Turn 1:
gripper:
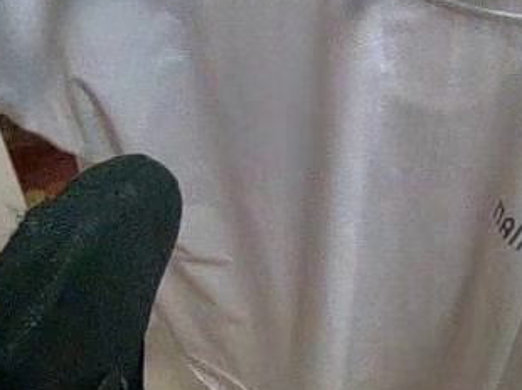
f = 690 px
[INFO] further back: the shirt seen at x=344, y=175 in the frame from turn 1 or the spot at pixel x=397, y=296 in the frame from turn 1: The spot at pixel x=397, y=296 in the frame from turn 1
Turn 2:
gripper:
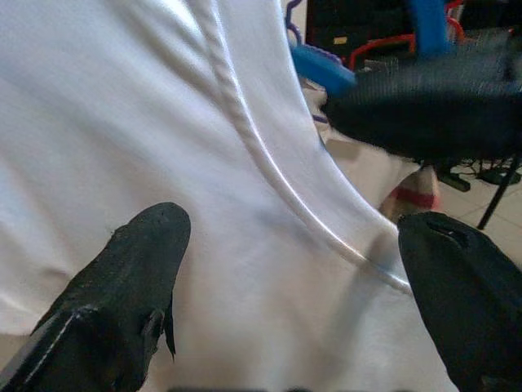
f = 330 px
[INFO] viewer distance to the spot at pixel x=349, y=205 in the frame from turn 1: 396mm
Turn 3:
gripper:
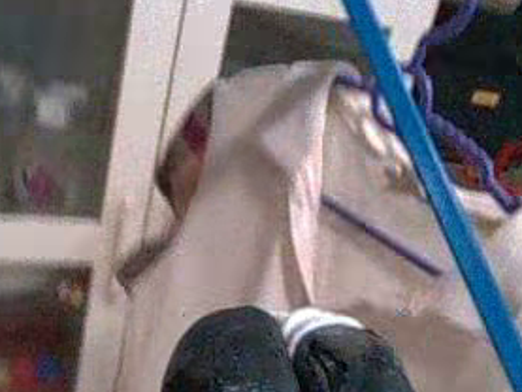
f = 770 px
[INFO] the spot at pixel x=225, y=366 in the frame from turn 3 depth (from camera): 77mm
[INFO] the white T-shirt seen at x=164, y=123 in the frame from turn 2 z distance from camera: 118mm
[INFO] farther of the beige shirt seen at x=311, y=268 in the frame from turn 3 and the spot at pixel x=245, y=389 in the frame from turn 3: The beige shirt seen at x=311, y=268 in the frame from turn 3
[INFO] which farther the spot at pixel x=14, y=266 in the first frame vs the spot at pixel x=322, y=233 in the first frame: The spot at pixel x=322, y=233 in the first frame
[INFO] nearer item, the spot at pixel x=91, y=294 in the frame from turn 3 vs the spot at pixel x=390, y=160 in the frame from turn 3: The spot at pixel x=390, y=160 in the frame from turn 3
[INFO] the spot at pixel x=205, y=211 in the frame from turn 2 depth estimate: 124mm
